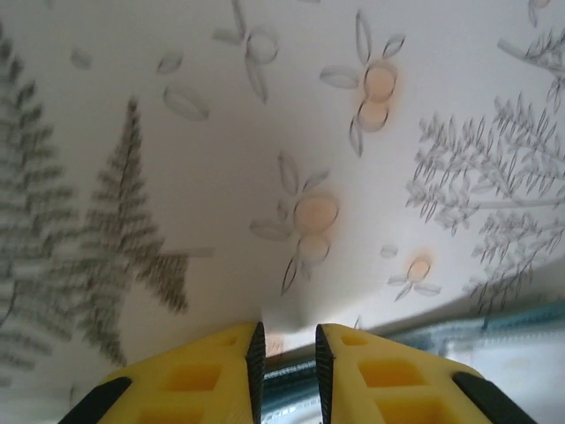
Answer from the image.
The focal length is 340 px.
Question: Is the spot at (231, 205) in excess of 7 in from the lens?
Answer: Nope.

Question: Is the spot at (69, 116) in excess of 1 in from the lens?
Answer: Yep.

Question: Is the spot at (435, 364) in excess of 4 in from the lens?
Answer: Nope.

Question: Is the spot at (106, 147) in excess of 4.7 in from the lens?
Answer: Nope.

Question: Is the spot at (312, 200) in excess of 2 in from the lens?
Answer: Yep.

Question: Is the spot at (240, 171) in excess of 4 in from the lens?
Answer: Nope.

